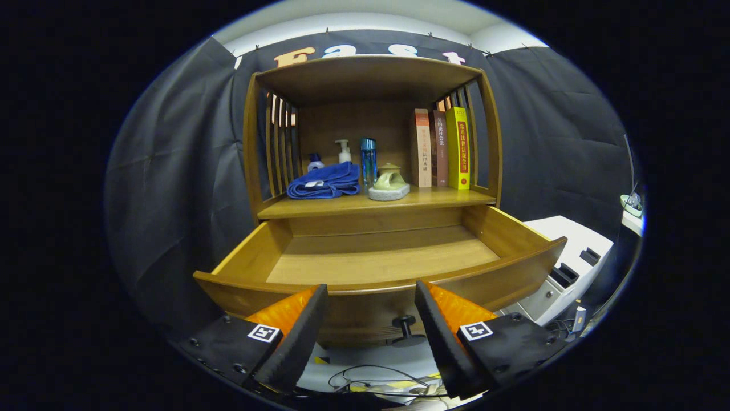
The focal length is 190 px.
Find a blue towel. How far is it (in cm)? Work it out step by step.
Position in the image: (333, 178)
Edges: (287, 188), (359, 176)
Apparent span = √((359 − 287)² + (188 − 176)²) = 73 px
Real span ≈ 19.7 cm
Distance = focal length × real span / apparent span = 190 × 19.7 / 73 = 51.3 cm
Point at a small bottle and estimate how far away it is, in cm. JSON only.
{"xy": [315, 164], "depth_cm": 63.6}
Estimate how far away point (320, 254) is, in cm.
42.5
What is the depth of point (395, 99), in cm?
59.2
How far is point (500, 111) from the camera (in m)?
0.80
